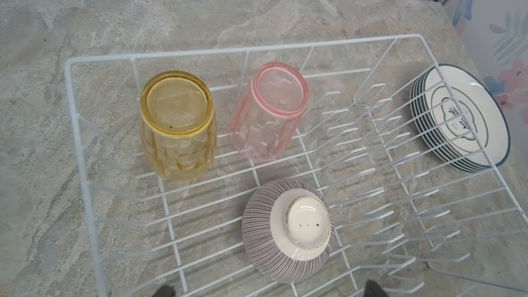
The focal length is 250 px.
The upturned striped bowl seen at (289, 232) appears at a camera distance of 24.1 cm.
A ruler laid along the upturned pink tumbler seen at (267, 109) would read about 11.3 cm.
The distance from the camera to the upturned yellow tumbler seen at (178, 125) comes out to 21.2 cm.
